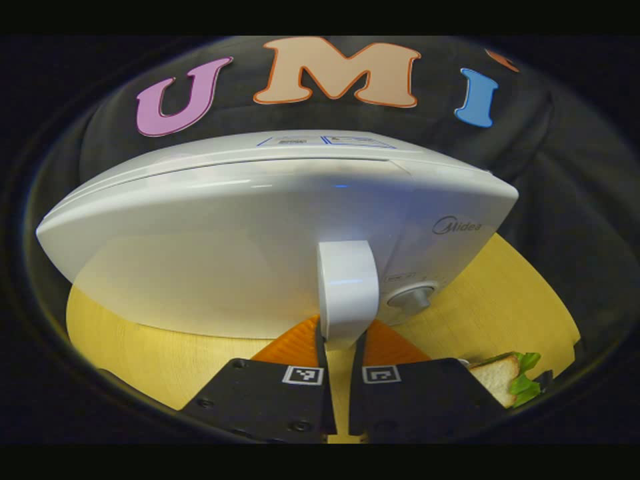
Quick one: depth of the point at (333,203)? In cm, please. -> I'd say 7.7 cm.
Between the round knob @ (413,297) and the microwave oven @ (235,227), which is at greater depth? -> The farther one is the round knob.
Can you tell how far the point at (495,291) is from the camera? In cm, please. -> The point at (495,291) sits about 27.4 cm away.
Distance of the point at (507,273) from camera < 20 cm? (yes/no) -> No.
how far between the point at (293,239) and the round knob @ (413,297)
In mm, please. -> roughly 106 mm
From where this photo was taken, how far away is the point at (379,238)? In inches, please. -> Roughly 3.6 in from the viewpoint.
